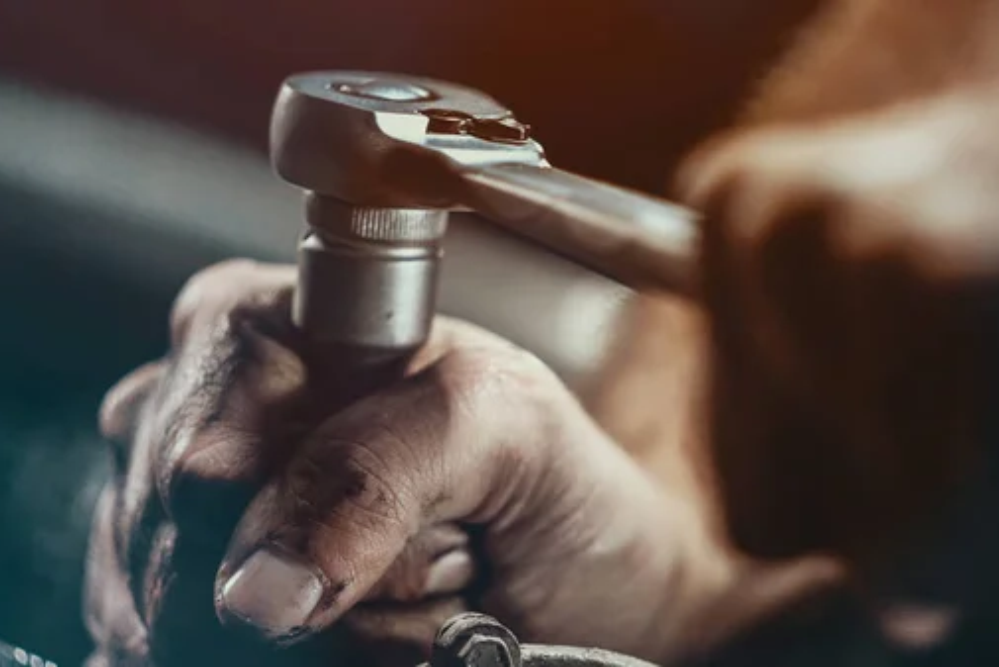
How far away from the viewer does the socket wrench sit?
Roughly 33.5 centimeters.

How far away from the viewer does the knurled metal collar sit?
Roughly 33.9 centimeters.

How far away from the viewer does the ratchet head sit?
Roughly 32.9 centimeters.

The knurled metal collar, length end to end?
I'd put the knurled metal collar at 2.6 centimeters.

